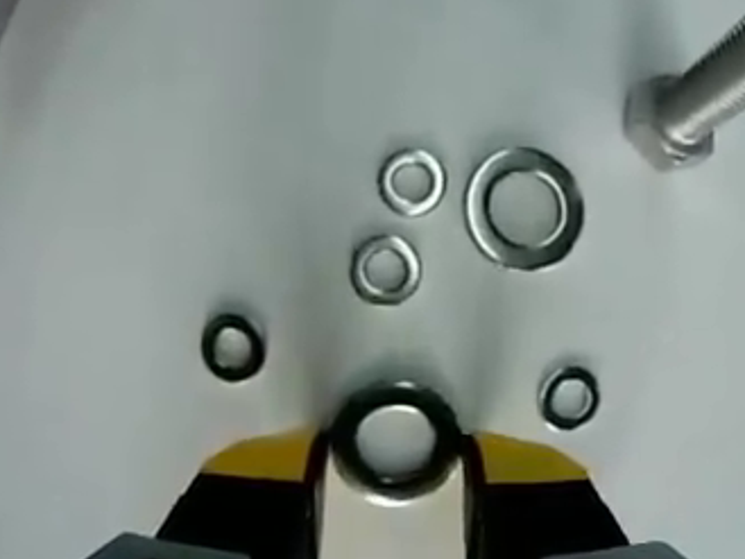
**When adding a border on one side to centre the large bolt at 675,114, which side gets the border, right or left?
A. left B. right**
B

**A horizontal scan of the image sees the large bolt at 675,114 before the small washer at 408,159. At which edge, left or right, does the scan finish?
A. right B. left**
B

